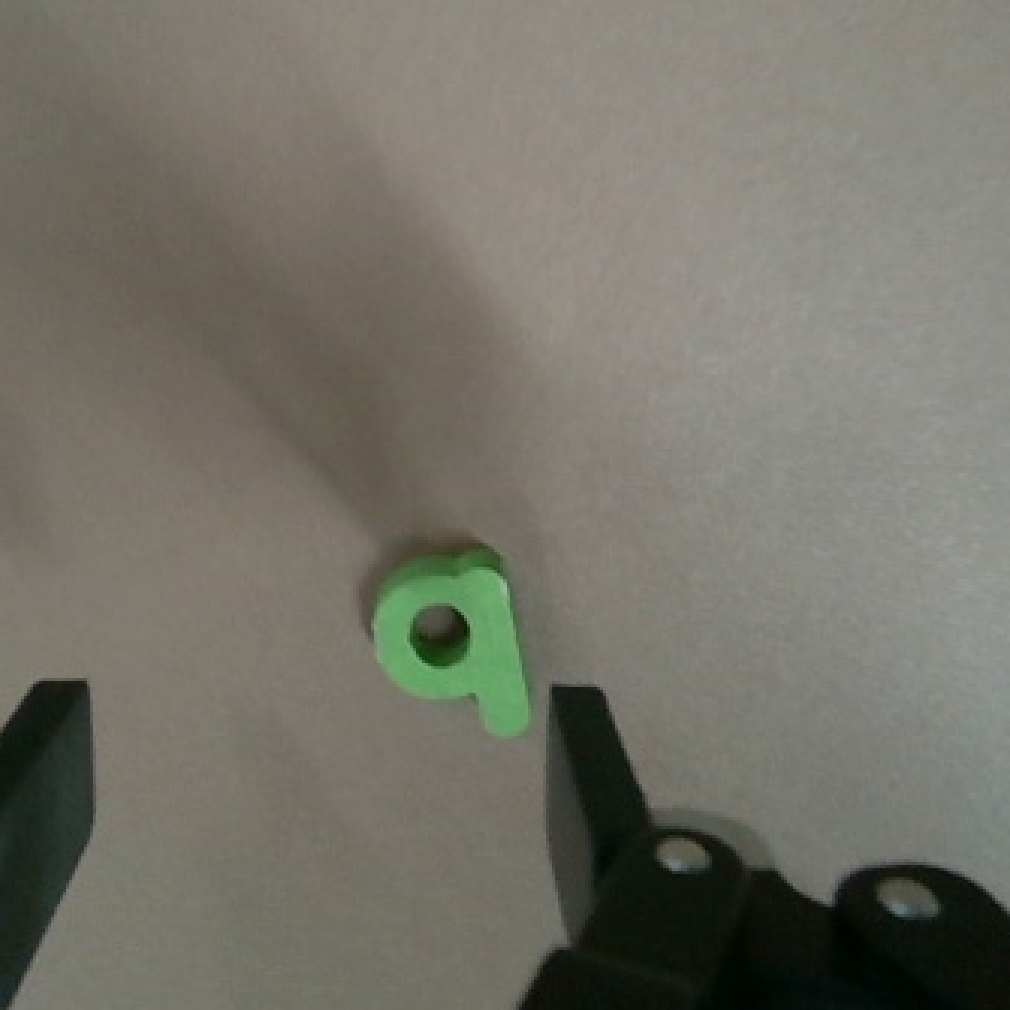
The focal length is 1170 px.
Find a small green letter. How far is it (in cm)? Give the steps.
Position in the image: (471, 658)
Edge pixels: (381, 662), (517, 637)
Apparent size = √((517 − 381)² + (662 − 637)²) = 138 px
True size ≈ 2.4 cm
Depth = focal length × true size / apparent size = 1170 × 2.4 / 138 = 20.3 cm
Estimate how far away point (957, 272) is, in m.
0.187
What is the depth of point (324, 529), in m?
0.202
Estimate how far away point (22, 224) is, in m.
0.190
